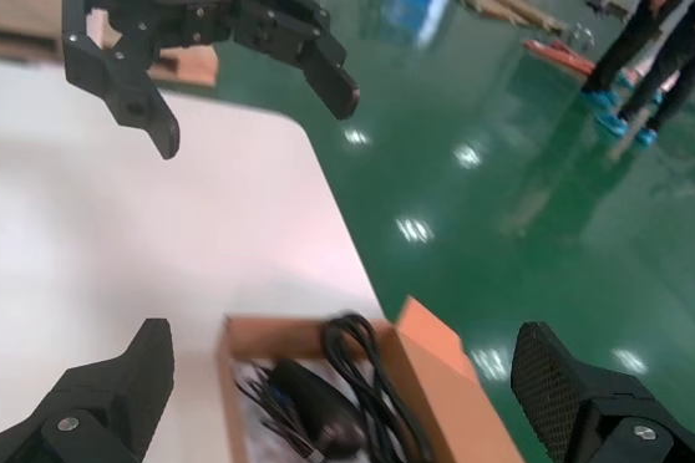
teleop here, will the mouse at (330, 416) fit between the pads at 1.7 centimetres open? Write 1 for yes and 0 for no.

0

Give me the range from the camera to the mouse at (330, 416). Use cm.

About 45.7 centimetres

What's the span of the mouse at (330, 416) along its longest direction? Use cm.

About 10.4 centimetres

